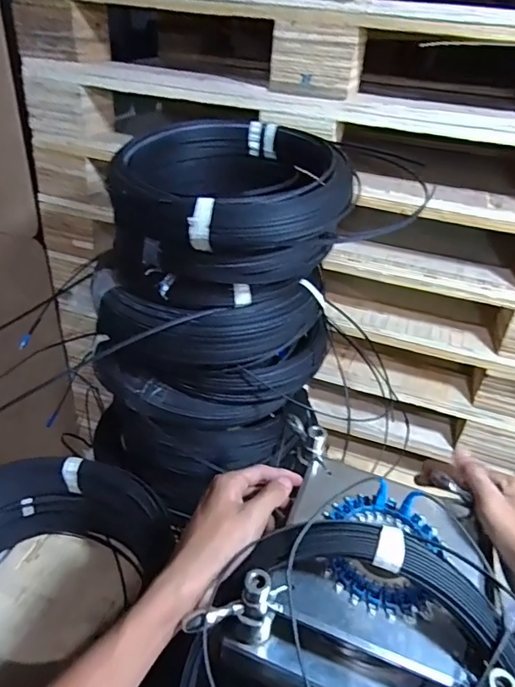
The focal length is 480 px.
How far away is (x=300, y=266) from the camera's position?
615mm

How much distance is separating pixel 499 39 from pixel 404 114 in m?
0.143

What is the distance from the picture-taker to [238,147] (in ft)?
2.430

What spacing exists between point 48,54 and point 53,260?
404mm

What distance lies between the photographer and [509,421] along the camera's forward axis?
2.914 ft

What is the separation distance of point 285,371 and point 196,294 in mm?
167

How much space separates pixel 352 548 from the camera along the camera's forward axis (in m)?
0.377

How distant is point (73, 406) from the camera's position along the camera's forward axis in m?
1.332

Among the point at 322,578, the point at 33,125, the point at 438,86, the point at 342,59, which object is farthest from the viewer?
the point at 438,86

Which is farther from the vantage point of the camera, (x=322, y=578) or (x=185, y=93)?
(x=185, y=93)

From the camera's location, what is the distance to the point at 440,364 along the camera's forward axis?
971 millimetres

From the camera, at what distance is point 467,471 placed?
1.521 feet

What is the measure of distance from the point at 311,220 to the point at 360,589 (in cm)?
38.8

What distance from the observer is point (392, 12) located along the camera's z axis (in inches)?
25.88

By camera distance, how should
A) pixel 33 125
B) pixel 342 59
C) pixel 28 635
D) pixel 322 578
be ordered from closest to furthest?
pixel 322 578, pixel 28 635, pixel 342 59, pixel 33 125

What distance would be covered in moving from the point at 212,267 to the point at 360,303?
0.423 metres

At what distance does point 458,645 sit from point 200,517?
22.0cm

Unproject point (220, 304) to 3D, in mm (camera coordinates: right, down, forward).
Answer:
(-46, -48, 606)

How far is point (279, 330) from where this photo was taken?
25.01 inches

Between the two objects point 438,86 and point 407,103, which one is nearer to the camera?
point 407,103

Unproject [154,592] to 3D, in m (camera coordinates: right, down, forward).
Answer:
(-0.076, 0.183, 0.356)

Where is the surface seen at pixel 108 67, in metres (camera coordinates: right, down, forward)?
(-0.265, -0.492, 0.864)

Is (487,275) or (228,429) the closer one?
(228,429)
